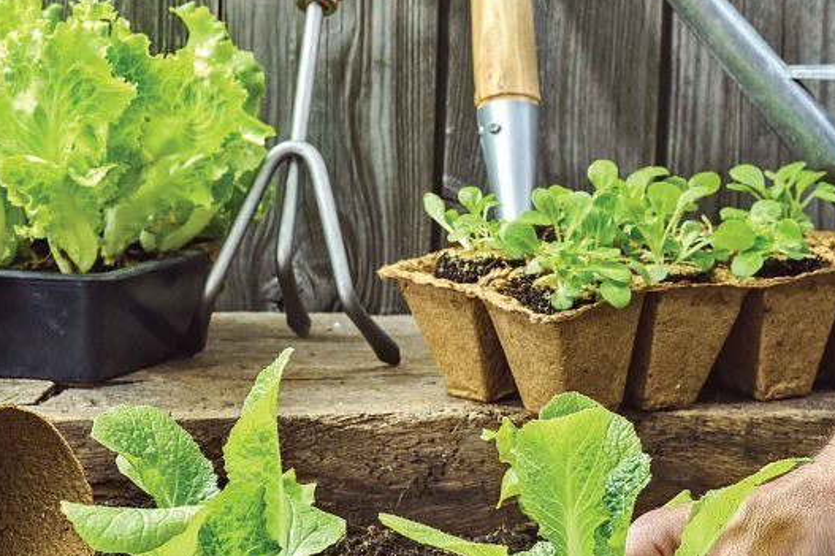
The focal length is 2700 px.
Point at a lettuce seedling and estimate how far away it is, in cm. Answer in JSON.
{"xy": [583, 518], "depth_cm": 103.3}
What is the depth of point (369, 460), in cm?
124.9
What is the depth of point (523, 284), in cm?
122.8
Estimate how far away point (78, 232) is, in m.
1.248
